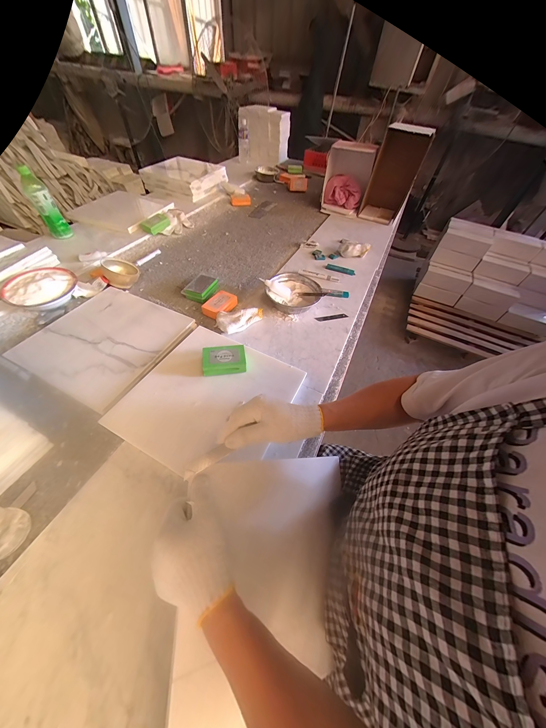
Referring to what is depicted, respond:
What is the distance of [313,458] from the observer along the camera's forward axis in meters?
0.457

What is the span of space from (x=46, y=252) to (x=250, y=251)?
0.641 meters

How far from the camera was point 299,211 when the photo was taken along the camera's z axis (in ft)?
3.777

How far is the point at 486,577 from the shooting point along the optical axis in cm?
15.9

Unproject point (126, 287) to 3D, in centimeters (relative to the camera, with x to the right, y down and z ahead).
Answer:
(-44.3, -23.2, 71.4)

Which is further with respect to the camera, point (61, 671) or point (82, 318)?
point (82, 318)

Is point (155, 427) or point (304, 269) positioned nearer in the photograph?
point (155, 427)

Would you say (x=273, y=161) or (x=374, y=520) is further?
(x=273, y=161)

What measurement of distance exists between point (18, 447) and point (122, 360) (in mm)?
227

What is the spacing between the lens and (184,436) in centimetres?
44.5

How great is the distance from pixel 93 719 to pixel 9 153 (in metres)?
2.885

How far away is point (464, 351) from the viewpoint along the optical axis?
1643mm

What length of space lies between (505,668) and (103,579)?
430 millimetres

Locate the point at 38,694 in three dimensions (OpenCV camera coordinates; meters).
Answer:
(-0.267, 0.377, 0.270)

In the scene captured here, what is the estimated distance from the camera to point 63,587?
322 mm

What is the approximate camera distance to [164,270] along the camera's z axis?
79.8 cm

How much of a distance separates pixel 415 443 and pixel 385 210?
1334 mm

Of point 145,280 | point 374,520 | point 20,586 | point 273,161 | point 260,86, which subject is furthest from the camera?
point 260,86

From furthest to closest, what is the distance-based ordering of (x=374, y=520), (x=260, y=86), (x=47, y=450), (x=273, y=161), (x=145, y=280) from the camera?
(x=260, y=86)
(x=273, y=161)
(x=145, y=280)
(x=47, y=450)
(x=374, y=520)

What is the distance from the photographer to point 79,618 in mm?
307

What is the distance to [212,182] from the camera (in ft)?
3.887

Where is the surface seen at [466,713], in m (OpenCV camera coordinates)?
(0.110, 0.199, 0.135)

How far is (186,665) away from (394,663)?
23.6cm
